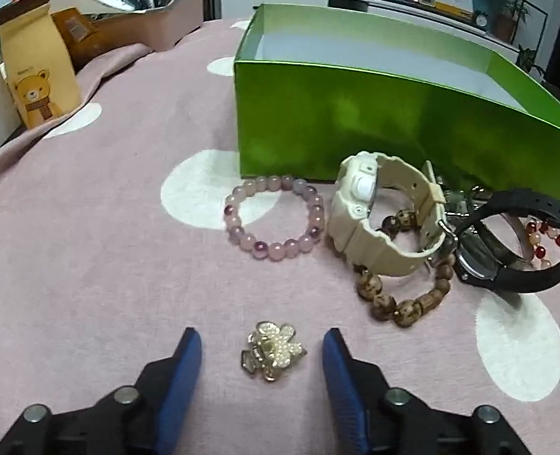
[request] Tell me the distance from the viewpoint to the point at (x=242, y=317).
[reply] 13.1 cm
[request] what depth is the point at (x=370, y=266) at
[reply] 14.0 cm
[request] Compute the depth of the point at (x=412, y=189) in camera coordinates.
[reply] 16.9 cm
[request] what is distance of the point at (x=218, y=303) to the camera
[reply] 13.5 cm
